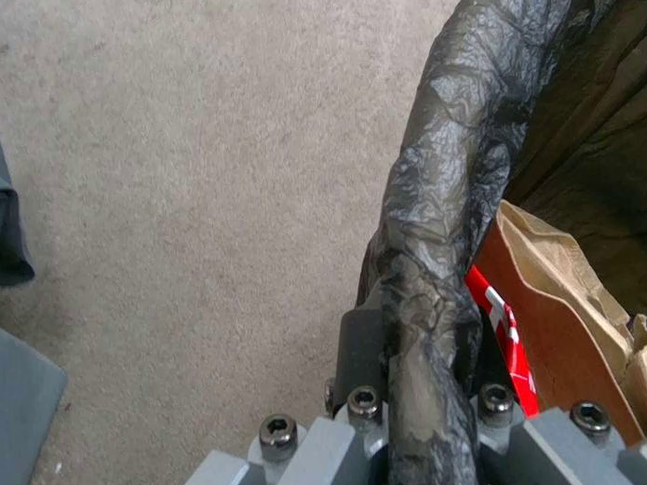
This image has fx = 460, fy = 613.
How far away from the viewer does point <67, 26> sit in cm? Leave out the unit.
55.0
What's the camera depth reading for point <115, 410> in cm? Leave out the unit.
42.0
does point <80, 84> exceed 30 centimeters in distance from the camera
Yes.
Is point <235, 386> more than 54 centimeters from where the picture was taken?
No.
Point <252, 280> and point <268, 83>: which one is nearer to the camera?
point <252, 280>
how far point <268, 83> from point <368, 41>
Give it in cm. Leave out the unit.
12.3
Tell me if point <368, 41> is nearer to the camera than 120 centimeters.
Yes.
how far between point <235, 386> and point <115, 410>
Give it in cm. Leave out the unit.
10.5
